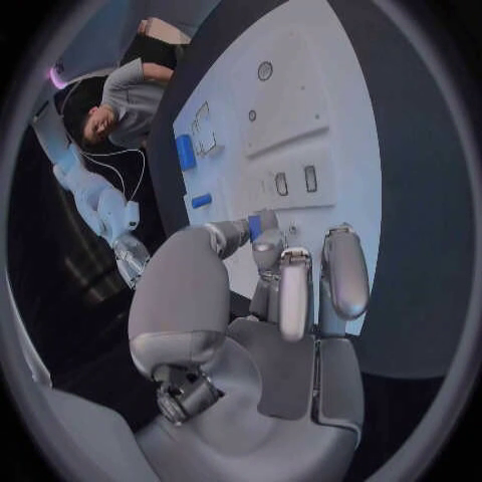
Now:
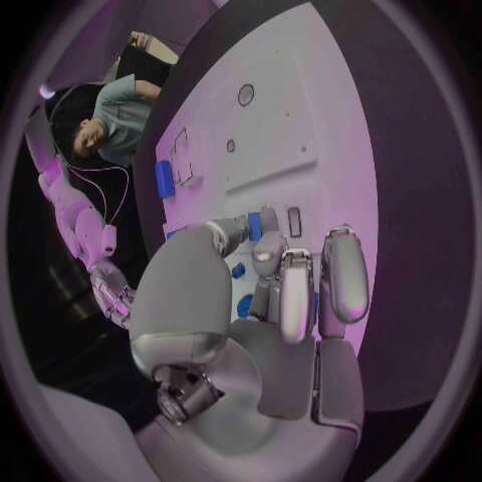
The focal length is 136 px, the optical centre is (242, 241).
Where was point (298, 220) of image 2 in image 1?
[314, 178]
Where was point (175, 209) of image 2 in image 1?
[196, 179]
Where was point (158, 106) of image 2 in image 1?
[171, 87]
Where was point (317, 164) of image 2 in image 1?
[329, 129]
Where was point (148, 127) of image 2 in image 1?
[162, 106]
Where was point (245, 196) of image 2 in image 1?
[266, 159]
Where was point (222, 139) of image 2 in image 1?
[243, 110]
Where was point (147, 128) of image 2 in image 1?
[161, 108]
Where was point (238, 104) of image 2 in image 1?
[258, 79]
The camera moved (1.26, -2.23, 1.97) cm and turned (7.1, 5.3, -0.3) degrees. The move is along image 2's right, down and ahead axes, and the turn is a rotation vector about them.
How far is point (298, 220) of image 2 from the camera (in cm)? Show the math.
Match in image 1: (314, 178)
Lens distortion: too large to triangulate
Estimated depth ≈ 12.1 cm
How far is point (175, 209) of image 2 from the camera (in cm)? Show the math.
Match in image 1: (196, 179)
Lens distortion: too large to triangulate
Estimated depth ≈ 26.2 cm
